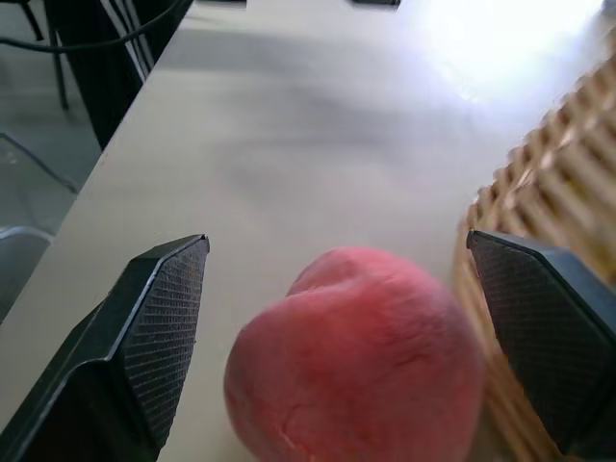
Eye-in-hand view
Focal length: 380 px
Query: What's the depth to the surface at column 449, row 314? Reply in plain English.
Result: 9.1 centimetres, roughly.
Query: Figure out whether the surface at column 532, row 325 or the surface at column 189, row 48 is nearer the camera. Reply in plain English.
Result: The surface at column 532, row 325 is closest.
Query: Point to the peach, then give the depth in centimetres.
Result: column 361, row 355, 8.3 centimetres
